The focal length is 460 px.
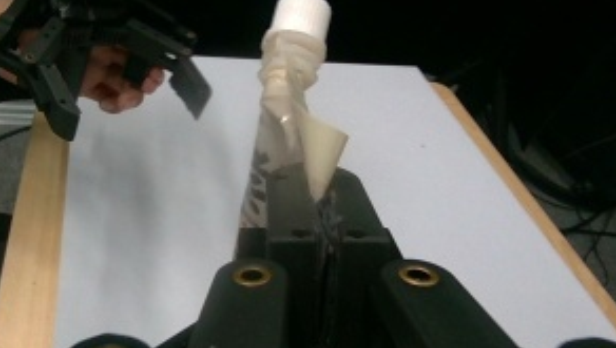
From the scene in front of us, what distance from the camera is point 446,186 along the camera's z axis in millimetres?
554

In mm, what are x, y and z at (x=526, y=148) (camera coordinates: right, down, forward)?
(759, -88, 1685)

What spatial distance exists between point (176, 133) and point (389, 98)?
12.24 inches

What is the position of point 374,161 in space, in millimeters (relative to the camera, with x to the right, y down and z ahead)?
(77, -15, 555)

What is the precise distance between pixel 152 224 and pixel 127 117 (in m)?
0.157

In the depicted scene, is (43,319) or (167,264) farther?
(167,264)

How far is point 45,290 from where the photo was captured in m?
0.346

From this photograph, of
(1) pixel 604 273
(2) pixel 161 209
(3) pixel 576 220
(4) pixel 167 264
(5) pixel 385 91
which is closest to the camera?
(4) pixel 167 264

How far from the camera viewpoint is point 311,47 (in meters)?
0.142

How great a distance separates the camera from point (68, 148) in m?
0.463

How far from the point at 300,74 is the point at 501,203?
48.2 cm

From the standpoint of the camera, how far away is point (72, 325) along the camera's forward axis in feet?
1.067

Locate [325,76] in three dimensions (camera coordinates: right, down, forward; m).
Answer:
(0.024, -0.139, 0.664)

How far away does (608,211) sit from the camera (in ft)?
5.671

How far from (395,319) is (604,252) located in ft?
5.867

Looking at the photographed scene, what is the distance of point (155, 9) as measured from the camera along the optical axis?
0.321 metres

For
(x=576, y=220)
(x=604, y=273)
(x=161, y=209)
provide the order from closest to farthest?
(x=161, y=209)
(x=604, y=273)
(x=576, y=220)

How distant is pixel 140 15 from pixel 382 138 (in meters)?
0.351

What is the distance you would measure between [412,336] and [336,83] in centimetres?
61.4

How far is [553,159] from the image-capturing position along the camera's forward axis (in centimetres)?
170.3

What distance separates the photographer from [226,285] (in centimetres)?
6.9

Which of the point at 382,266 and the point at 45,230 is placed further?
the point at 45,230

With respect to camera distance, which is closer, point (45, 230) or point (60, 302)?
point (60, 302)
